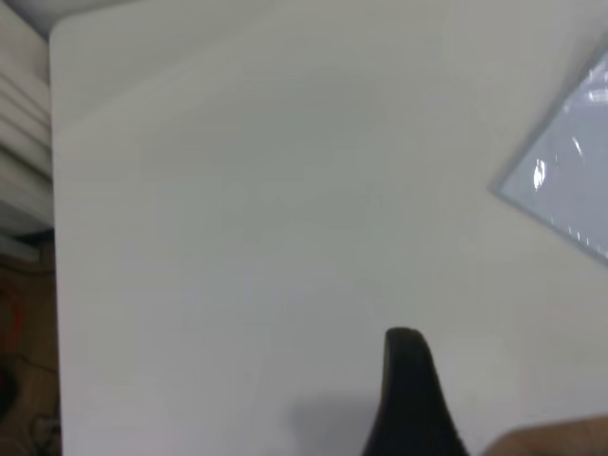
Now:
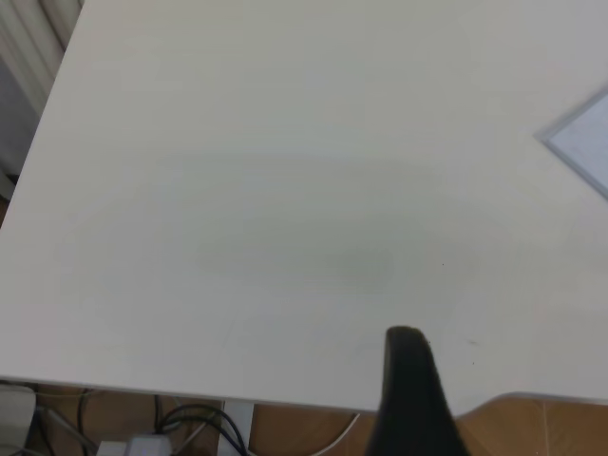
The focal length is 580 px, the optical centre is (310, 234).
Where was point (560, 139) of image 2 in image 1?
[509, 184]
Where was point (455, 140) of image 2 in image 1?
[417, 208]
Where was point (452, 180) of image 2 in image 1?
[423, 249]
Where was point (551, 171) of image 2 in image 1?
[507, 218]
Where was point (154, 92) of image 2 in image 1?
[145, 231]
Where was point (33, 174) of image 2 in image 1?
[71, 339]
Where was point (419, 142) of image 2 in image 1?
[386, 218]
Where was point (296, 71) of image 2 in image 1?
[262, 175]
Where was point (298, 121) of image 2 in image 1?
[277, 225]
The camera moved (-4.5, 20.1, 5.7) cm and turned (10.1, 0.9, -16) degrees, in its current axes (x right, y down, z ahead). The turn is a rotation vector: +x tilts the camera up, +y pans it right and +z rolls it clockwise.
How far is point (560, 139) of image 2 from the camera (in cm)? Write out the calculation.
Match in image 1: (509, 184)
Lens distortion: small
Corrected for the turn = (509, 184) rotated by (-10.1, -0.9, 16) degrees = (492, 341)
Parallax in y = 341 − 139 = 202 px
Pixels from centre = 341 − 234 = 107 px
Depth = (focal length × move down − pixels from centre × move ahead) ÷ parallax = (580 × 20.1 − 107 × 5.7) ÷ 202 = (11658 − 609.9) ÷ 202 = 11048.1 ÷ 202 = 54.7 cm
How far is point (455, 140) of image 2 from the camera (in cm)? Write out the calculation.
Match in image 1: (417, 208)
Lens distortion: small
Corrected for the turn = (417, 208) rotated by (-10.1, -0.9, 16) degrees = (398, 339)
Parallax in y = 339 − 140 = 199 px
Pixels from centre = 339 − 234 = 105 px
Depth = (focal length × move down − pixels from centre × move ahead) ÷ parallax = (580 × 20.1 − 105 × 5.7) ÷ 199 = (11658 − 598.5) ÷ 199 = 11059.5 ÷ 199 = 55.6 cm
